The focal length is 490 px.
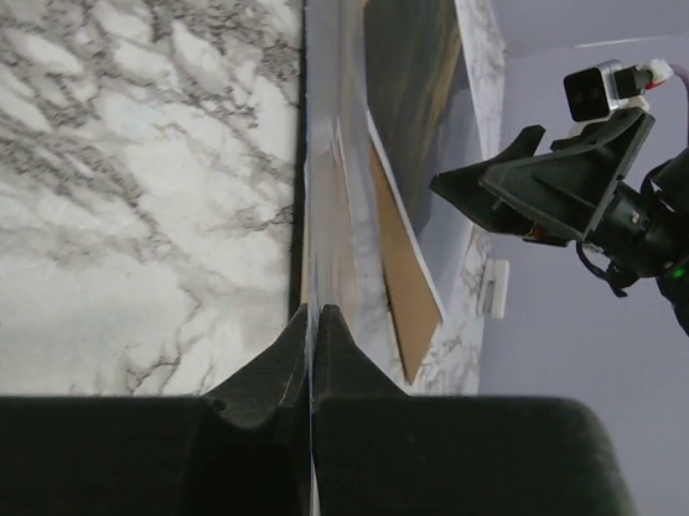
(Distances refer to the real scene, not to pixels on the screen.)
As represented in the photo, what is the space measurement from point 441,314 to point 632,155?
31.4 cm

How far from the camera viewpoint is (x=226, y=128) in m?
0.249

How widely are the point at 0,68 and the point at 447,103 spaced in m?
0.490

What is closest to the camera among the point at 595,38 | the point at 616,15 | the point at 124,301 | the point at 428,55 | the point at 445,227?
the point at 124,301

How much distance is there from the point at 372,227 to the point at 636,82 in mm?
235

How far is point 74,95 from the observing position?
0.177 metres

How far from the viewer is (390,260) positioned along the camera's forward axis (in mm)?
448

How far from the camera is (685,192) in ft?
1.213

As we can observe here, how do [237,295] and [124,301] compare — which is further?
[237,295]

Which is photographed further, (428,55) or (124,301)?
(428,55)

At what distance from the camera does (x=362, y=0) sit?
1.191 ft

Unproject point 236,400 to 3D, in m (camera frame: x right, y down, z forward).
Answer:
(-0.017, 0.023, 0.078)

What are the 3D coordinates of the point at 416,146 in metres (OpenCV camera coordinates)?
(0.073, -0.112, 0.489)

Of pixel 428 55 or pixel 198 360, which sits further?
pixel 428 55

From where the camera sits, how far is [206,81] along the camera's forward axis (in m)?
0.235

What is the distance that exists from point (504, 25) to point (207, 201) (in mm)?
774

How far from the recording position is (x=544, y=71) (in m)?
0.897

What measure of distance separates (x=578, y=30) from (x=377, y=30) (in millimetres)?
601

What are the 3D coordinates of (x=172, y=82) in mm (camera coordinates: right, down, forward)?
(-77, -79, 217)

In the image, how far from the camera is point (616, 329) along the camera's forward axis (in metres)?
0.798

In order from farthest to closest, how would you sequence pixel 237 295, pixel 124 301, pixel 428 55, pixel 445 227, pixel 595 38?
pixel 595 38 → pixel 445 227 → pixel 428 55 → pixel 237 295 → pixel 124 301

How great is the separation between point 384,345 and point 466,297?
311 millimetres

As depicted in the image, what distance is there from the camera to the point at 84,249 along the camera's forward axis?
185 mm
